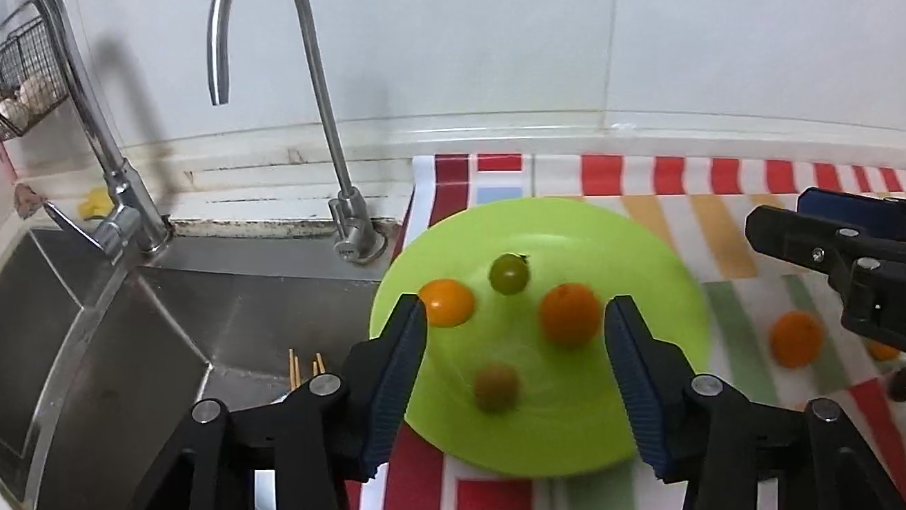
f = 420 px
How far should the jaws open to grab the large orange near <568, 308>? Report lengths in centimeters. I'd say 3.9cm.
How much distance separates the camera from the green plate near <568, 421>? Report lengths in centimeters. That's 21.4cm.
